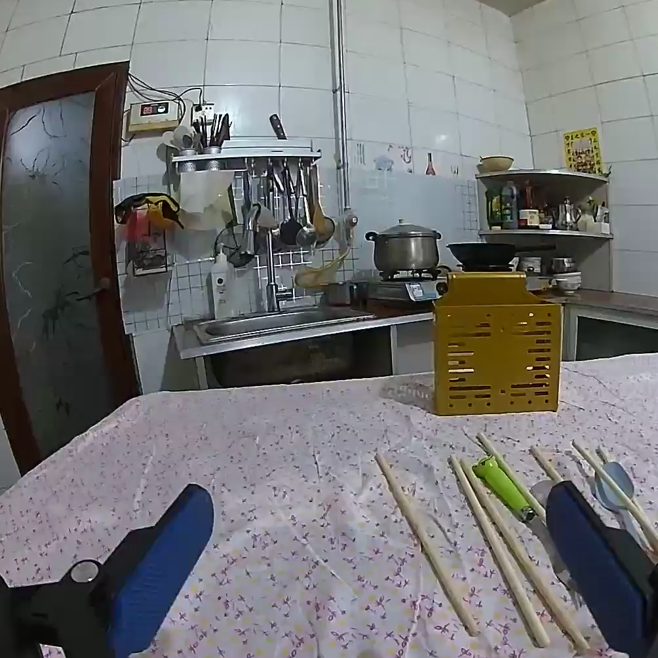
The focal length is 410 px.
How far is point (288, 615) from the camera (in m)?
0.200
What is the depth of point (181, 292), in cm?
141.7
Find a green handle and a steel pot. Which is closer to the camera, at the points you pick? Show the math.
Green handle: pixel (503, 482), depth: about 31.2 cm
Steel pot: pixel (402, 249), depth: about 142.9 cm
Depths: 31.2 < 142.9
Closer to the camera: green handle
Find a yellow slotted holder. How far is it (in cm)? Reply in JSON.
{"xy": [497, 350], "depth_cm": 46.0}
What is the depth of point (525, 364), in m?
0.461
